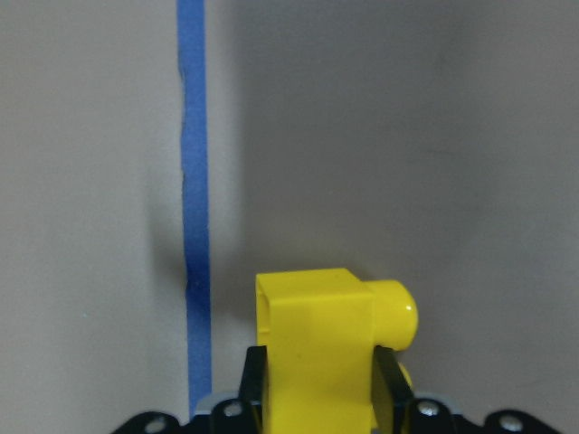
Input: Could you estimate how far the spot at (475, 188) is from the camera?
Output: From where the picture was taken, the spot at (475, 188) is about 17.1 cm away.
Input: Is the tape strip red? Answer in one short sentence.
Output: No, the tape strip is blue.
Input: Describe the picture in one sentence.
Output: A black gripper is around a yellow block-like object with a rounded knob, above a grey surface with a strip of blue tape.
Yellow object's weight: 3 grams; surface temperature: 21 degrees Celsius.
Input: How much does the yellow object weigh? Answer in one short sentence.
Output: The yellow object weighs 3 grams.
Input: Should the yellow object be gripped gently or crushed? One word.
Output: Gently
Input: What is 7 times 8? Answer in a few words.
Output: It is 56.
